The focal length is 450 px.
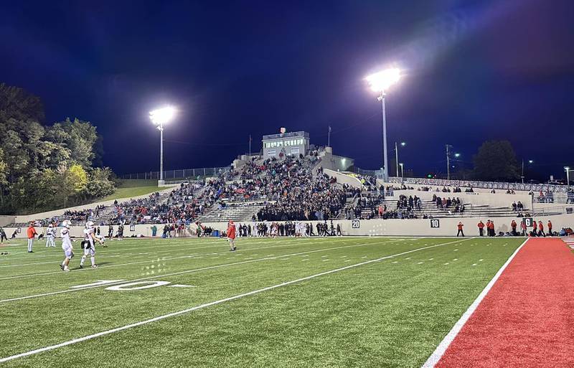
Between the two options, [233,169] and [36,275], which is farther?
[233,169]

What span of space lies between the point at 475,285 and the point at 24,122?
85.5 m

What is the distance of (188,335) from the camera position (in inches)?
223

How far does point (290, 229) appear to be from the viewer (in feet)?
142

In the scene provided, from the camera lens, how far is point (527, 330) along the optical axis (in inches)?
227

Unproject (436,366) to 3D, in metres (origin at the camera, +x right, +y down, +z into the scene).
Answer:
(1.47, 1.79, 4.37)

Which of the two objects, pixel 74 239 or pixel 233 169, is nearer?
pixel 74 239

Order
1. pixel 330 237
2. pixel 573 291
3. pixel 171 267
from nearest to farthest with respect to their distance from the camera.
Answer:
pixel 573 291
pixel 171 267
pixel 330 237

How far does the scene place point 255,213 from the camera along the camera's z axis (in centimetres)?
4991

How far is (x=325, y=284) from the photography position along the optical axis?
1004 cm

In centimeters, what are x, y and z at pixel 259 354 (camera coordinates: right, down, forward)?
(-30, 184, 483)

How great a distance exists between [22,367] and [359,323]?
4.06 meters

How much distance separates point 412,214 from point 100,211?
43293 mm

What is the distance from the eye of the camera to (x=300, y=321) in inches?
251

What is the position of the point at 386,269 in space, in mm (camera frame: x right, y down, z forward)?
(2899, 2491, 12992)

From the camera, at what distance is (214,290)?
932 cm

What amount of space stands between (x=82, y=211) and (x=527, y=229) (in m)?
56.1

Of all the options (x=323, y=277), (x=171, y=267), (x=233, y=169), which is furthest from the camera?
(x=233, y=169)

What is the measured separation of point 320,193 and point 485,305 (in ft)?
143

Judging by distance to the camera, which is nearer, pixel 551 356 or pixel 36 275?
pixel 551 356

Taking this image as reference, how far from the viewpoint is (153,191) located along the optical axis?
69312mm

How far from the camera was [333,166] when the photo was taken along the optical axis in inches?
2736

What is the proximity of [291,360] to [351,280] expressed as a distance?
243 inches
